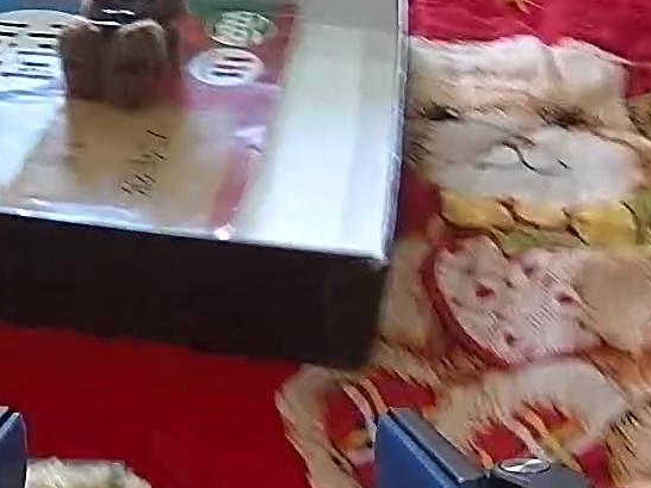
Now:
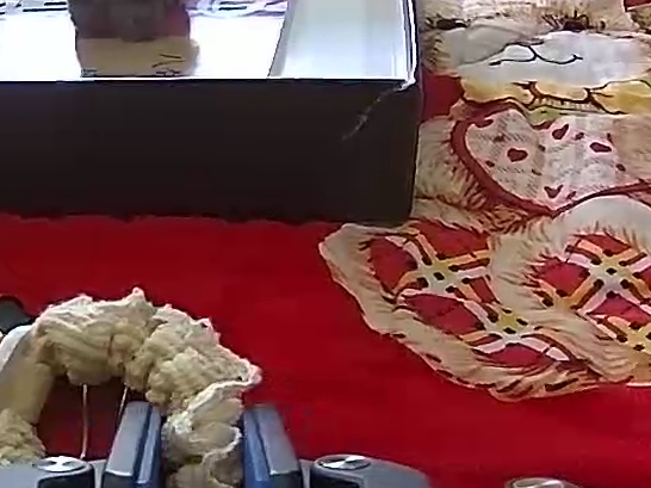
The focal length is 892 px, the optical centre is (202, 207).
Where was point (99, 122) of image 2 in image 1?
[77, 258]
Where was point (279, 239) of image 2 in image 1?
[241, 380]
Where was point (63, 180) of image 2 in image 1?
[41, 300]
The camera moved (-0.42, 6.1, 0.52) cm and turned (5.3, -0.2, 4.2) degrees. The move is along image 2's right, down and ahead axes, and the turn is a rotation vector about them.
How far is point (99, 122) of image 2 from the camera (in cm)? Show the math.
In image 1: (77, 258)
Lens distortion: small
With the camera's turn undone = (77, 258) rotated by (-5.3, 0.2, -4.2) degrees = (86, 350)
Parallax in y = 350 − 122 = 228 px
Pixels from centre = 350 − 207 = 143 px
Depth = (focal length × move down − pixels from centre × move ahead) / parallax = (892 × 6.1 − 143 × 0.52) / 228 = (5441.2 − 74.36) / 228 = 5366.84 / 228 = 23.5 cm
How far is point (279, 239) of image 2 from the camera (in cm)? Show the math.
In image 1: (241, 380)
Lens distortion: small
With the camera's turn undone = (241, 380) rotated by (-5.3, 0.2, -4.2) degrees = (261, 464)
Parallax in y = 464 − 239 = 225 px
Pixels from centre = 464 − 207 = 257 px
Depth = (focal length × move down − pixels from centre × move ahead) / parallax = (892 × 6.1 − 257 × 0.52) / 225 = (5441.2 − 133.64) / 225 = 5307.56 / 225 = 23.6 cm
